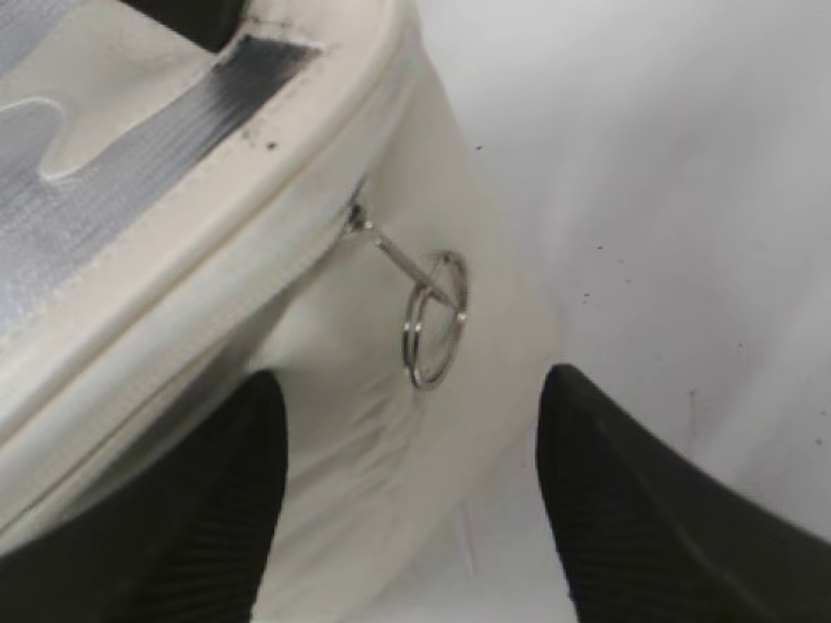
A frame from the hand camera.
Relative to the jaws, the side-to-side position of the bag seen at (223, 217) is 3.1 cm left.
